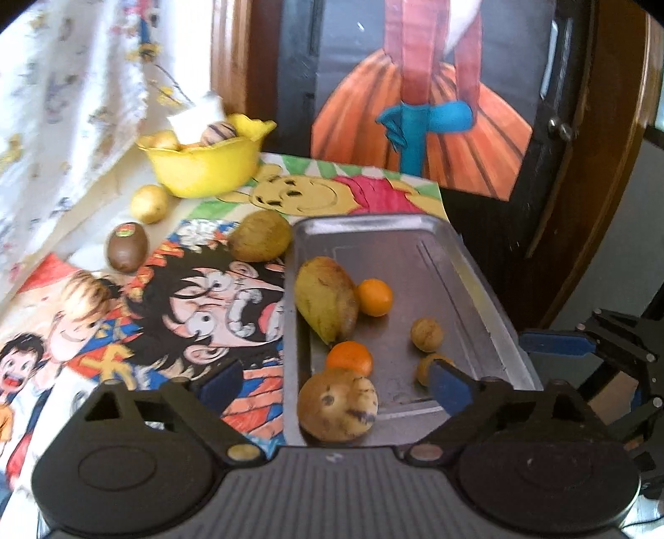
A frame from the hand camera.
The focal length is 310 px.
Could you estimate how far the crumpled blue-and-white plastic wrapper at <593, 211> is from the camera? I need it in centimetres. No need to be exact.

I can't spot any crumpled blue-and-white plastic wrapper.

how far away is the surface at <505, 528> from the camera in this shot
I need it in centimetres. No need to be exact.

3 centimeters

Do you see an orange-dress poster anywhere? Write 1 for yes and 0 for no.

1

